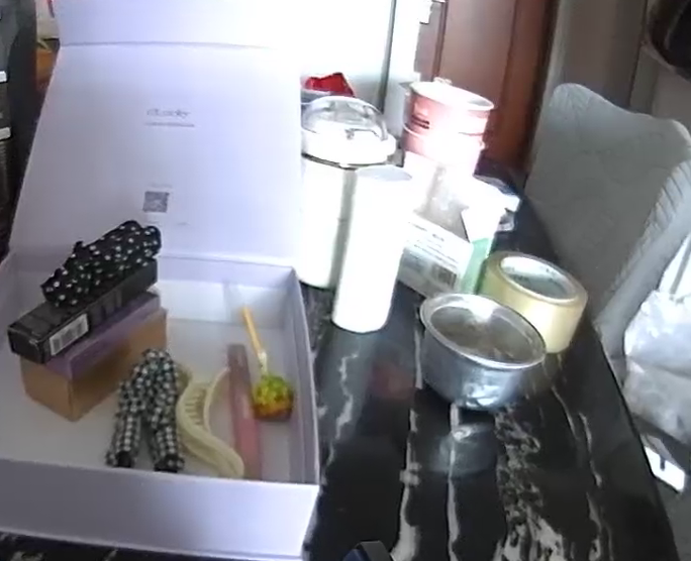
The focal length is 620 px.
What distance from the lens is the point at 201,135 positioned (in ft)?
1.612

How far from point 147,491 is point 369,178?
28.5 centimetres

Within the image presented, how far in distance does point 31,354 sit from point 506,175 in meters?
0.869

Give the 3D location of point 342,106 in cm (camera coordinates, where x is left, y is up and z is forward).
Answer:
(-0.3, 14.9, 52.4)

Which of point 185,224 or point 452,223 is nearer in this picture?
point 185,224

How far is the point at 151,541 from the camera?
283mm

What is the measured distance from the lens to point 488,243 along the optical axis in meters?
0.566

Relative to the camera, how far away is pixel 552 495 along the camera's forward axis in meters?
0.386

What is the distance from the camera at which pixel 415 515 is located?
0.349m

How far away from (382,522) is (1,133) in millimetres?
408

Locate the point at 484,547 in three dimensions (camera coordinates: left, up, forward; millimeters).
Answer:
(-88, -149, 336)

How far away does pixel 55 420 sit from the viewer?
0.349 metres

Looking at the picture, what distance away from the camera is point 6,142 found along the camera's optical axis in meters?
0.447

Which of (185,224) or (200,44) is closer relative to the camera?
(185,224)

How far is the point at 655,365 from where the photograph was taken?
1827 millimetres

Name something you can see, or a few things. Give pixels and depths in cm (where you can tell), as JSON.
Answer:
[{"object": "white tumbler", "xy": [372, 251], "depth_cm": 48.7}, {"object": "black polka-dot clip", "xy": [99, 261], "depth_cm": 34.6}, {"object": "metal bowl", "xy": [483, 352]}, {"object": "open lilac gift box", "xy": [104, 503], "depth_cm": 26.7}, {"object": "pink tube", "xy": [240, 408], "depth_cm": 37.7}, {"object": "checkered bow", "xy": [150, 408], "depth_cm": 35.2}]

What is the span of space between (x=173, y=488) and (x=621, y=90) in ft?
10.619

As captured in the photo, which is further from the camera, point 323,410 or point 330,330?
point 330,330
